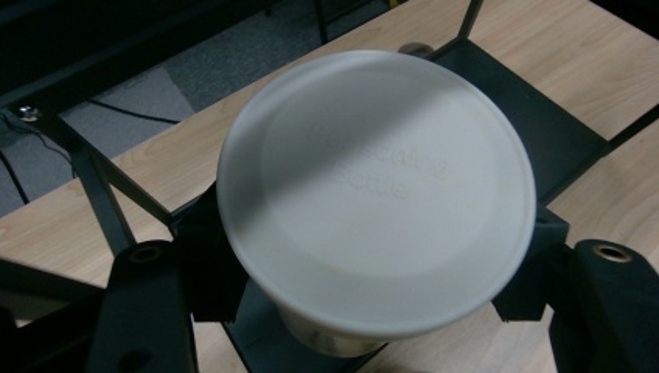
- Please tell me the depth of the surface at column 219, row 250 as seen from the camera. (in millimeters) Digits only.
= 77
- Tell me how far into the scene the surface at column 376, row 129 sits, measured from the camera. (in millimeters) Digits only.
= 78
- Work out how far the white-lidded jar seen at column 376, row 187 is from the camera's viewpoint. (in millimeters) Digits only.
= 73
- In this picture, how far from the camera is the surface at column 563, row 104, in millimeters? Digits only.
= 377
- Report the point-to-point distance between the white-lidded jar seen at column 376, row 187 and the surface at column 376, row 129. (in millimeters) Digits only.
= 14
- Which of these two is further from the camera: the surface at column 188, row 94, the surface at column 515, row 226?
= surface at column 188, row 94
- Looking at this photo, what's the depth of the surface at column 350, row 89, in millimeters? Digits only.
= 82
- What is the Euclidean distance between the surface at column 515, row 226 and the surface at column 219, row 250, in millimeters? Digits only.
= 65
